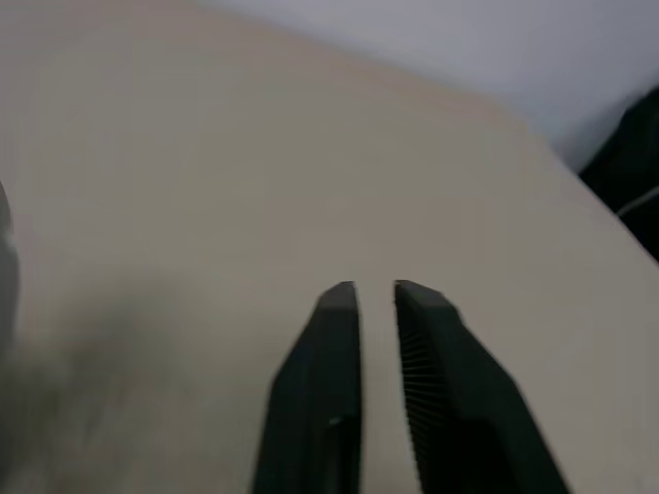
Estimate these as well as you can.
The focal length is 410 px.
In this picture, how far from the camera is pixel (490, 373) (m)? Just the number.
0.067
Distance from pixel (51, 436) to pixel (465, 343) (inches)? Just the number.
5.9
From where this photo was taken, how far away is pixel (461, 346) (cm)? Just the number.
7.0
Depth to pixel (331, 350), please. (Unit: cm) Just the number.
6.9
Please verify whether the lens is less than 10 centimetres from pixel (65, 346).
No
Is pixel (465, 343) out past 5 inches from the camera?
No
